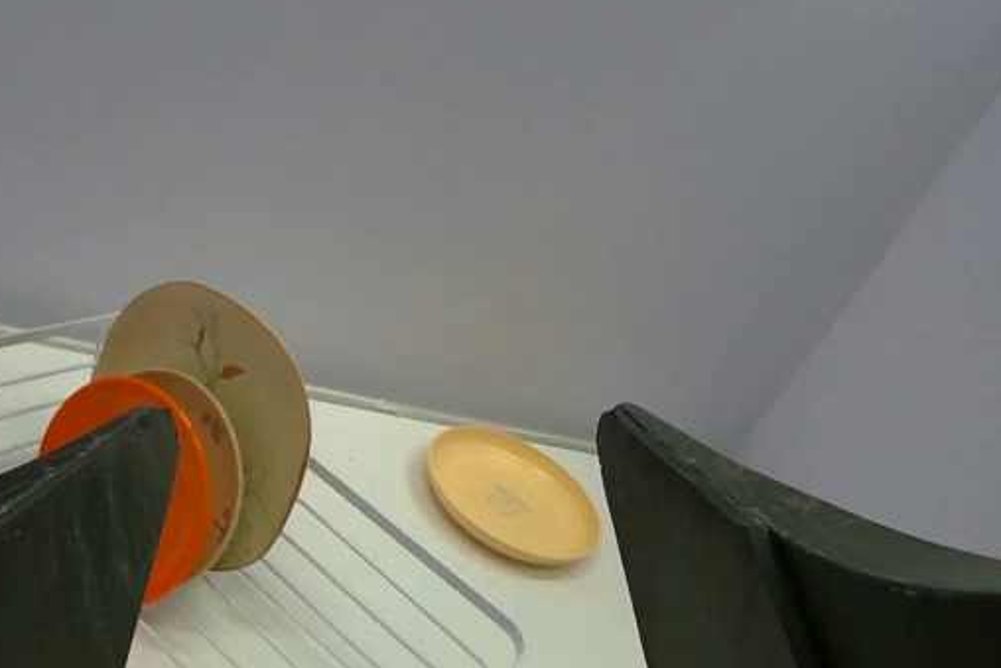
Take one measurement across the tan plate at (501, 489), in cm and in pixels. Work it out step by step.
Real size ≈ 19.6 cm
Edge pixels: (432, 444), (589, 549)
Size in pixels = √((589 - 432)² + (549 - 444)²) = 189 px
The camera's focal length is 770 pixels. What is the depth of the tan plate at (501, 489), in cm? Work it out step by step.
Distance from the camera = focal length · real size / size in pixels = 770 · 19.6 / 189 = 79.9 cm
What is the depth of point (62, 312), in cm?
76.4
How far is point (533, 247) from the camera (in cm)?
85.5
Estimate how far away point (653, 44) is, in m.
0.758
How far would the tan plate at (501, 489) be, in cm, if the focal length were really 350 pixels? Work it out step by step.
Distance from the camera = focal length · real size / size in pixels = 350 · 19.6 / 189 = 36.3 cm
